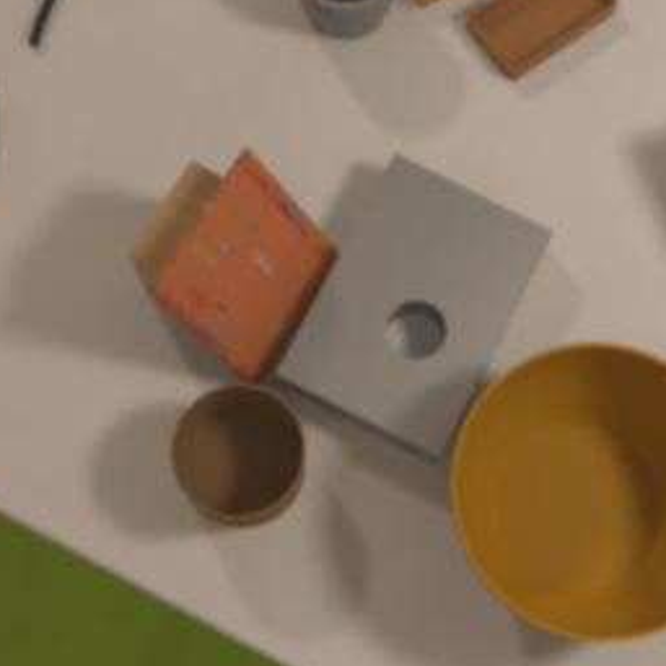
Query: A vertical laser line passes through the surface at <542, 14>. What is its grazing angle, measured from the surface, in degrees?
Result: roughly 90 deg
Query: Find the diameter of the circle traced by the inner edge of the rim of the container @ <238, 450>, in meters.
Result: roughly 0.062m
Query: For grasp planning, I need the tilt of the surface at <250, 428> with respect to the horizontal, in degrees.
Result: roughly 0 deg
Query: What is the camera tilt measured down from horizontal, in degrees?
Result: roughly 76 deg
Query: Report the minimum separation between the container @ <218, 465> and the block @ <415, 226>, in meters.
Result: roughly 0.012m
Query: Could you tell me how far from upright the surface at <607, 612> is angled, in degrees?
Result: roughly 29 deg
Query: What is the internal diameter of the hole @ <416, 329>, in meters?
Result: roughly 0.030m
